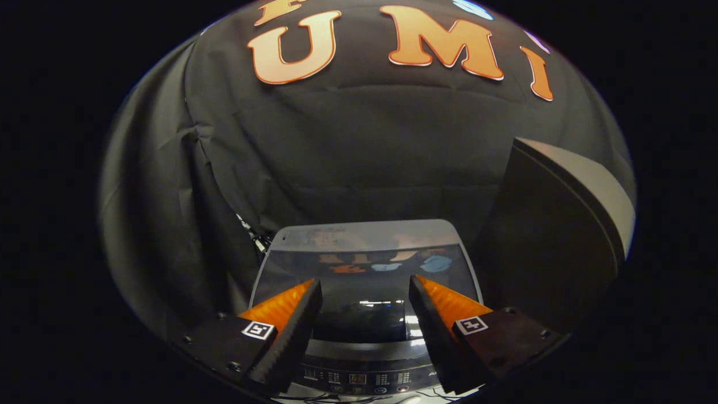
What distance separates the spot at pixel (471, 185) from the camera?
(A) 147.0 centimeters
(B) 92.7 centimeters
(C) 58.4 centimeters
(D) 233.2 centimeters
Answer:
C
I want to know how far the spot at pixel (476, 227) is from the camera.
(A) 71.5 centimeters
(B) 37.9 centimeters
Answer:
A
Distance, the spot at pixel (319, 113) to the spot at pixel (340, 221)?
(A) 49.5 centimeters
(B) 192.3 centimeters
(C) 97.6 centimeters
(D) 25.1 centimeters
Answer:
A
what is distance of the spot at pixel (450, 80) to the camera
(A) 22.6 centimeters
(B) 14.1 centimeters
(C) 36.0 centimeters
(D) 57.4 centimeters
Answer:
C
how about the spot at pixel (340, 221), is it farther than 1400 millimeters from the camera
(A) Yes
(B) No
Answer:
B
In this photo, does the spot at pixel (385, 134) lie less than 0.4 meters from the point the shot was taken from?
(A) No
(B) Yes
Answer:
A
